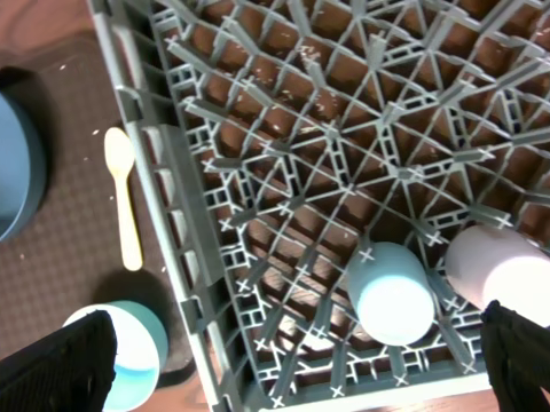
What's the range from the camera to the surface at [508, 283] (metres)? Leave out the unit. 0.26
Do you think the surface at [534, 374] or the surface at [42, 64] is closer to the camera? surface at [534, 374]
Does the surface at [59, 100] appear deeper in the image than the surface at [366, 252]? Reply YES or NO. YES
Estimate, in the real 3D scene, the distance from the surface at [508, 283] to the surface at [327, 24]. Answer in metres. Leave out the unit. 0.28
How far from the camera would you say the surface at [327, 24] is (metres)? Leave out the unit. 0.36
